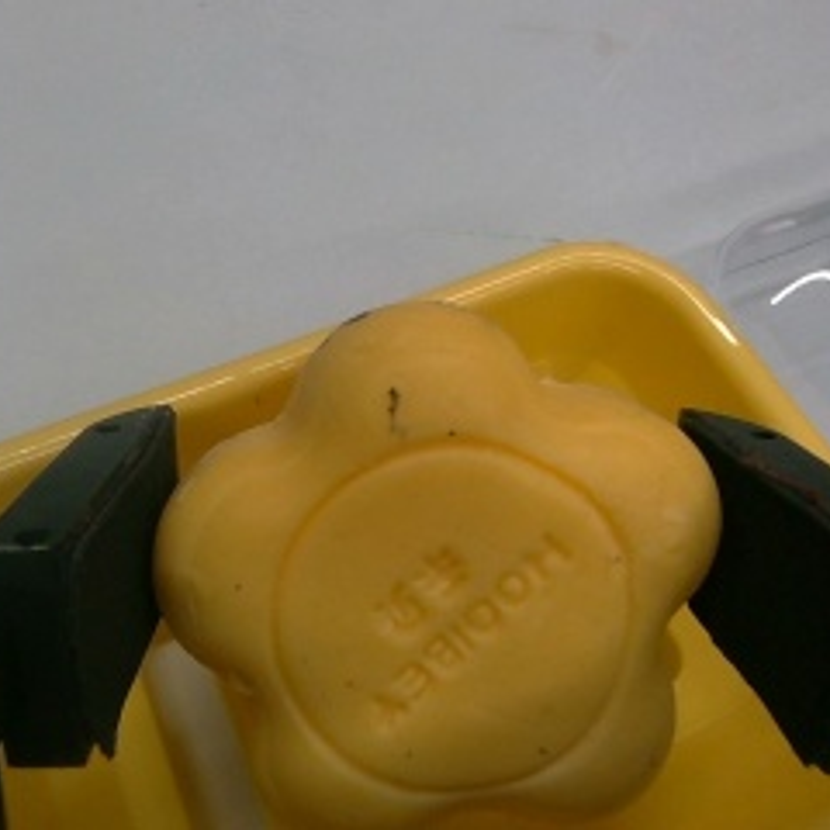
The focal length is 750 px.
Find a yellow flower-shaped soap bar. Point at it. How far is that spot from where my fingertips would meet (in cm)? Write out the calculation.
Where the fingertips would meet: at (413, 465), depth: about 11.4 cm
Yellow flower-shaped soap bar: at (437, 544), depth: about 6.7 cm
Forward = object depth - fingertip depth = 6.7 - 11.4 = -4.7 cm
Right of the fingertips: about -0.2 cm
Down from the fingertips: about 0.4 cm
Straight-line distance = sqrt(forward^2 + right^2 + down^2) = sqrt((-4.7)^2 + (-0.2)^2 + 0.4^2) = 4.7 cm
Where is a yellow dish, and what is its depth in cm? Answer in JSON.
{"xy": [610, 319], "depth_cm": 12.7}
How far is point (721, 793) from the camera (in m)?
0.101
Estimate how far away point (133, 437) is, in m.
0.084
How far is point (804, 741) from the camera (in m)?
0.072
